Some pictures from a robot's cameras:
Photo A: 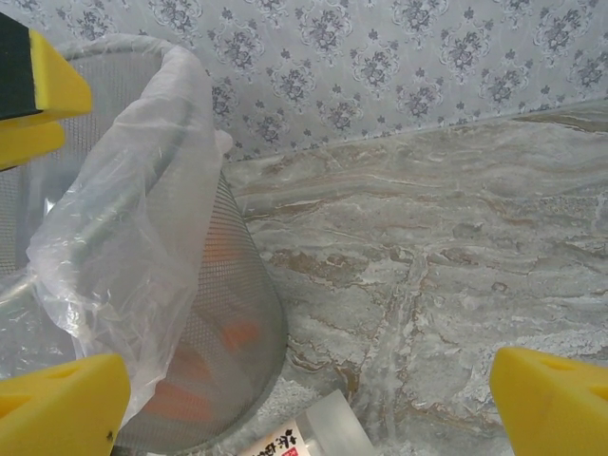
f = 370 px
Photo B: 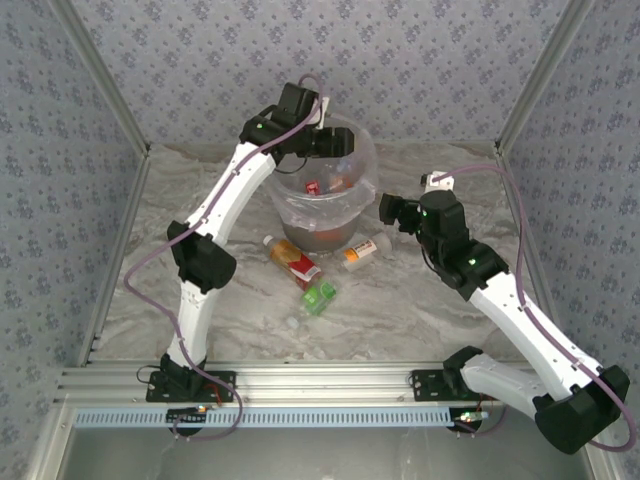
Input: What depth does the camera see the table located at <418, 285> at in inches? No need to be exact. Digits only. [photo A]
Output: 16
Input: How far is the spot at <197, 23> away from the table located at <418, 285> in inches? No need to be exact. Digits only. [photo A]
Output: 16
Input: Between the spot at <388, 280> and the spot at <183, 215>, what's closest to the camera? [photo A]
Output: spot at <183, 215>
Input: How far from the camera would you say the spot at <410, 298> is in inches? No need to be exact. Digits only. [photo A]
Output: 15
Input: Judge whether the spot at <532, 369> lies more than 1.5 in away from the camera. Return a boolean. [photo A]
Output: true
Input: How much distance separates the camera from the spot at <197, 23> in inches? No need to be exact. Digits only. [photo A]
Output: 18
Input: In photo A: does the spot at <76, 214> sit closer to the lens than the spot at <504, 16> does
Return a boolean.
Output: true
